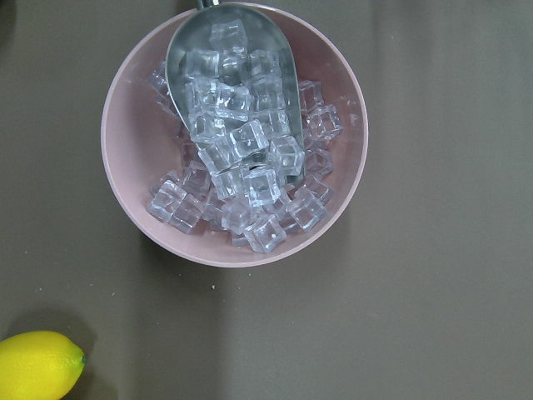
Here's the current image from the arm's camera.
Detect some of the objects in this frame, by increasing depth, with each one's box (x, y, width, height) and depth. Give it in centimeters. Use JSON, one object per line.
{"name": "metal scoop", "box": [166, 0, 137, 148], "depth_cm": 29.1}
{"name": "clear ice cube", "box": [228, 120, 40, 38], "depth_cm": 29.3}
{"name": "clear ice cube", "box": [243, 168, 38, 39], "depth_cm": 29.5}
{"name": "clear ice cube", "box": [209, 19, 39, 37], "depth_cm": 29.5}
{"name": "clear ice cube", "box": [270, 136, 35, 40], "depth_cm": 29.5}
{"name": "clear ice cube", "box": [249, 49, 32, 29], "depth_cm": 29.6}
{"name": "clear ice cube", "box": [250, 75, 36, 37], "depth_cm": 29.7}
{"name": "clear ice cube", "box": [186, 48, 34, 30], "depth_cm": 29.7}
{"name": "clear ice cube", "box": [214, 83, 38, 39], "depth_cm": 29.7}
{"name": "clear ice cube", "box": [252, 109, 39, 31], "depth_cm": 29.8}
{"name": "clear ice cube", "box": [212, 168, 32, 31], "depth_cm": 29.9}
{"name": "clear ice cube", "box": [244, 215, 42, 38], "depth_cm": 30.0}
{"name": "clear ice cube", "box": [286, 187, 41, 45], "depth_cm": 30.7}
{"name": "clear ice cube", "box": [147, 179, 40, 43], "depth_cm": 31.9}
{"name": "clear ice cube", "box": [168, 193, 36, 41], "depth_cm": 32.3}
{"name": "yellow lemon", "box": [0, 331, 86, 69], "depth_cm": 32.7}
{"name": "pink bowl", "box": [101, 3, 267, 265], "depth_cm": 32.9}
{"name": "clear ice cube", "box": [306, 105, 36, 36], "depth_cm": 33.3}
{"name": "clear ice cube", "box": [298, 80, 26, 34], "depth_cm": 33.3}
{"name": "clear ice cube", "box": [305, 148, 28, 30], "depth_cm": 34.1}

